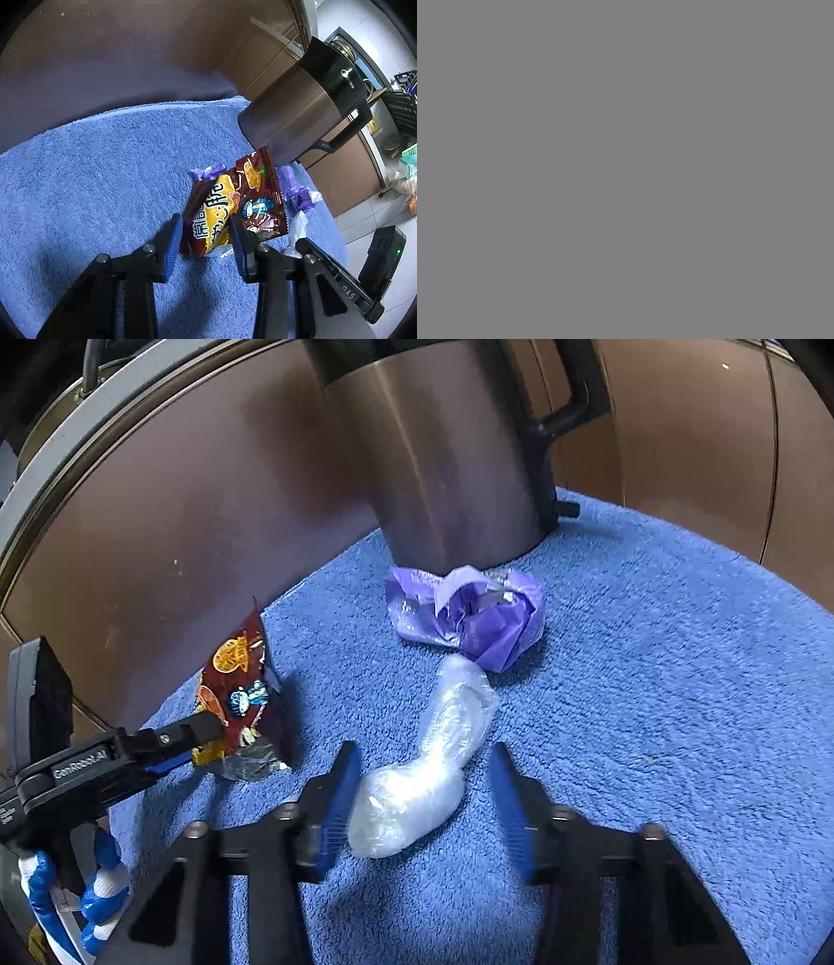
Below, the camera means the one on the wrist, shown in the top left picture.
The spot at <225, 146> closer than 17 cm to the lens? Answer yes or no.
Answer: no
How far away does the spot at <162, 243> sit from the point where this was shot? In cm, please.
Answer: 8.2 cm
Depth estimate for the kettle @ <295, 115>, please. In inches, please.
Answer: 8.6 in
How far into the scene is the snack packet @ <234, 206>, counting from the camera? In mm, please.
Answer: 116 mm
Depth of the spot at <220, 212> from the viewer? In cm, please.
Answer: 11.2 cm
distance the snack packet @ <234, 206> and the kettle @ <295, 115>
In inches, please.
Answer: 7.8 in
